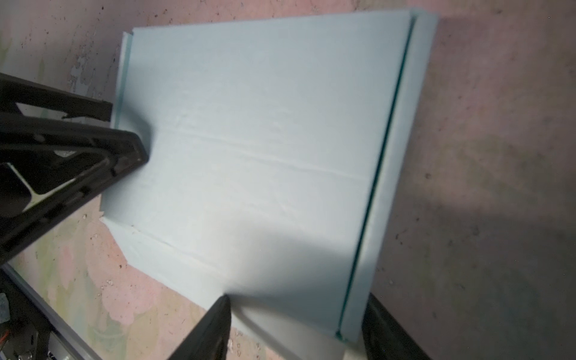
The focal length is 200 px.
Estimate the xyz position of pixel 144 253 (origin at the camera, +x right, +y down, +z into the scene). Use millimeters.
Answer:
(-84, 35, 115)

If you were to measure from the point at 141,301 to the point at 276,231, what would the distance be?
0.17 meters

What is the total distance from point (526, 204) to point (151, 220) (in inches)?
6.67

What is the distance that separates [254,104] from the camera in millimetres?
82

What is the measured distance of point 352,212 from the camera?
67mm

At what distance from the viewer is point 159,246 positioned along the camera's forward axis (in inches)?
4.02

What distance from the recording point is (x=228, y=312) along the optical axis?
86 millimetres

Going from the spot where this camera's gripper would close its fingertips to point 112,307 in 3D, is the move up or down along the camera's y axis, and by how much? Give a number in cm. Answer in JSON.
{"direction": "down", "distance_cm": 5.4}

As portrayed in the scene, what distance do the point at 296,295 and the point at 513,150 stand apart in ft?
0.34

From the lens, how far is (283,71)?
78 mm

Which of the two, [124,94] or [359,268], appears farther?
[124,94]

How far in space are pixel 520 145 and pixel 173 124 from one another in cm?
15.4

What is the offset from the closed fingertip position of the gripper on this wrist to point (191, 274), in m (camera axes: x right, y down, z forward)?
(-0.049, -0.011, 0.005)

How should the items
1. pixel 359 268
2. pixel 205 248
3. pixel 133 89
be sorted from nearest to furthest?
pixel 359 268
pixel 205 248
pixel 133 89

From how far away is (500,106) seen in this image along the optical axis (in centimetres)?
8.7

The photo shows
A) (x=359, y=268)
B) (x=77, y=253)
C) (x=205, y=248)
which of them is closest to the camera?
(x=359, y=268)

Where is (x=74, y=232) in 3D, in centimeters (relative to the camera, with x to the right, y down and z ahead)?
(-23.1, 4.3, 21.5)

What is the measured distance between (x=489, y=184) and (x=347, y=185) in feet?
0.23

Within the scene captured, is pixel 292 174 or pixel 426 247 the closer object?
pixel 292 174

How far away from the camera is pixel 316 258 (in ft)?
0.23

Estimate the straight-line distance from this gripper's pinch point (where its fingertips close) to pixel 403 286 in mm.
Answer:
55

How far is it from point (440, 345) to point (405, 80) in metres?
0.11

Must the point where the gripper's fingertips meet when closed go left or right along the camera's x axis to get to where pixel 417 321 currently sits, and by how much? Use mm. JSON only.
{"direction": "right", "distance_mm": 60}

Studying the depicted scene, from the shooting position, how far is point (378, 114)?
64mm

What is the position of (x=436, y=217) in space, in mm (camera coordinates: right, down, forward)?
(67, 13, 95)

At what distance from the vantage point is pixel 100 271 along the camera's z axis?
0.20 metres
